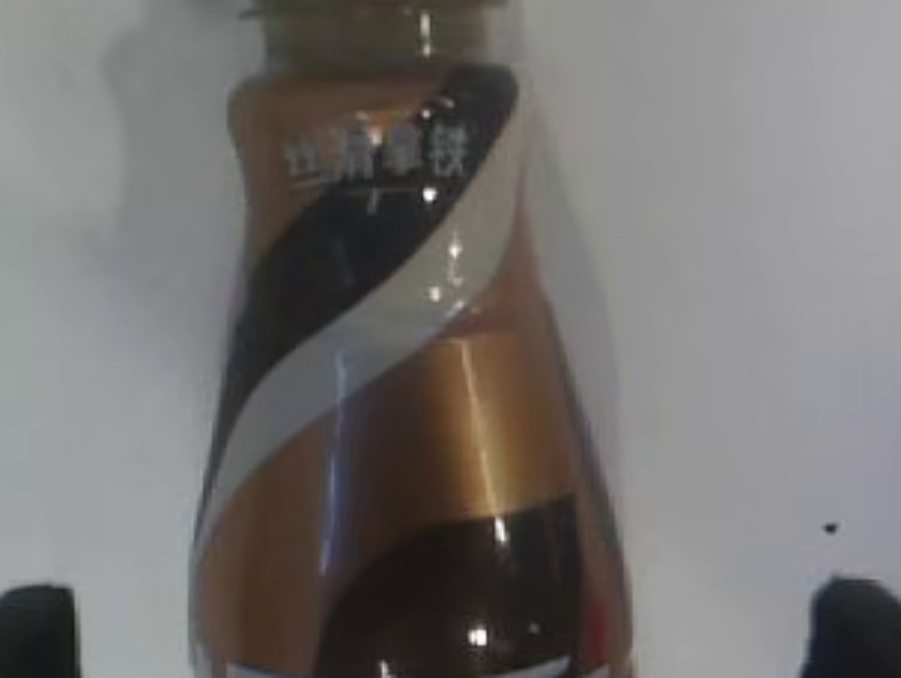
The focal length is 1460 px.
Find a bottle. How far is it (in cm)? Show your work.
Location: (410, 625)
Opposite edges: (211, 461), (590, 446)
Size in the image = √((590 − 211)² + (461 − 446)²) = 379 px
Real size ≈ 4.7 cm
Distance = focal length × real size / size in the image = 1460 × 4.7 / 379 = 18.1 cm
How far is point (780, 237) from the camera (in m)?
0.22
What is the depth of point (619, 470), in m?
0.23
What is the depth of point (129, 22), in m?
0.21
